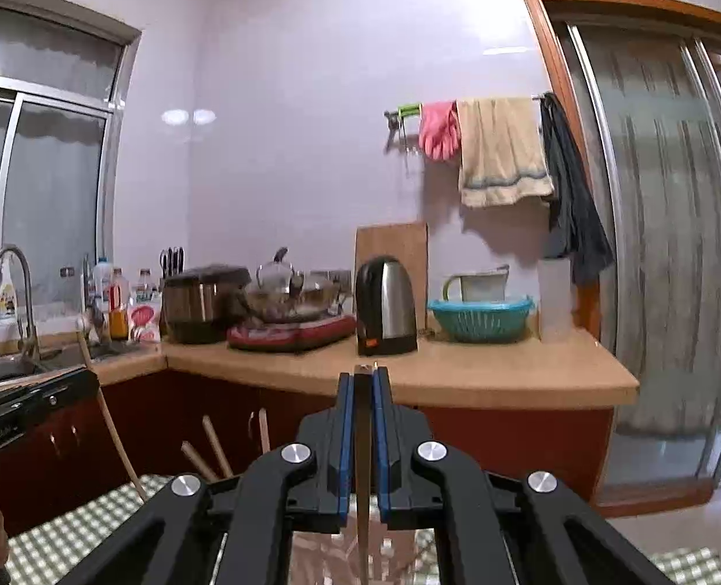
> Depth to the surface at (125, 36), please.
117.6 centimeters
> Is the surface at (271, 424) farther from the camera than the surface at (426, 259)? Yes or no?
No
> Can you tell if the surface at (211, 43) is more than 400 centimeters away from the camera? Yes or no?
No
> Tell which is farther away: the surface at (181, 464) or the surface at (564, 392).
The surface at (181, 464)
> From this vantage point, how far off is the surface at (492, 53)?
101.0 centimeters
> Could you work out the distance between the surface at (271, 424) and the surface at (181, 464)?
43.7 centimeters
